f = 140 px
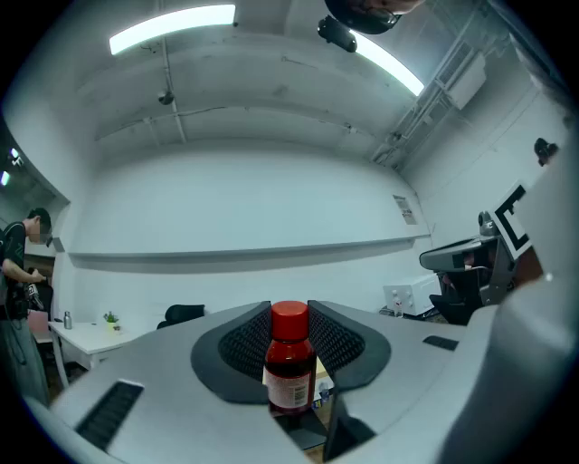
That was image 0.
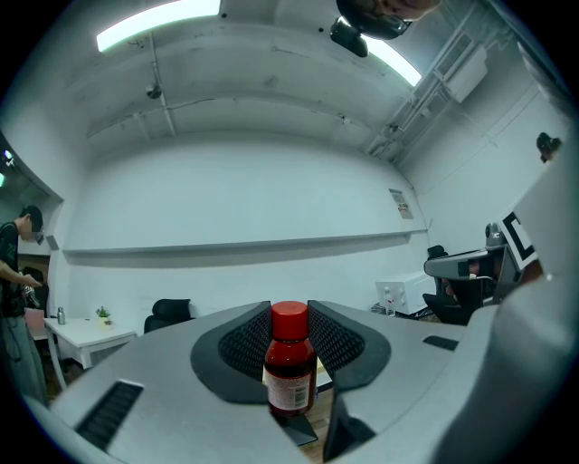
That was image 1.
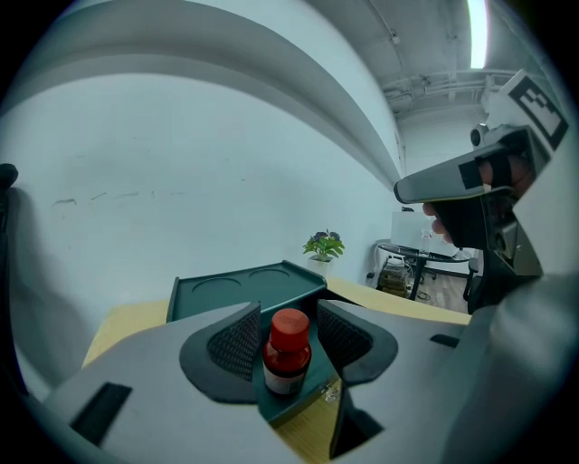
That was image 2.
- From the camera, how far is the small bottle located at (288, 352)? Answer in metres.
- 0.08 m
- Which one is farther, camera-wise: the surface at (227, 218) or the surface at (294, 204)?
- the surface at (294, 204)
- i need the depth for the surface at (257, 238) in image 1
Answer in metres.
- 1.09 m
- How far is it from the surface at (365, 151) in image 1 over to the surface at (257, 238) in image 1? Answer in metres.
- 2.47 m
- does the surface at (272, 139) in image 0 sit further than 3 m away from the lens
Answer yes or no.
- no
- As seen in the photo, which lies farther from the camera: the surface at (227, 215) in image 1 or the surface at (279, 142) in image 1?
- the surface at (279, 142) in image 1
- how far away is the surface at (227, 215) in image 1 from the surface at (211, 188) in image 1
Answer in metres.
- 0.35 m
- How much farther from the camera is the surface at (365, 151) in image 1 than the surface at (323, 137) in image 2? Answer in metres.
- 1.52 m
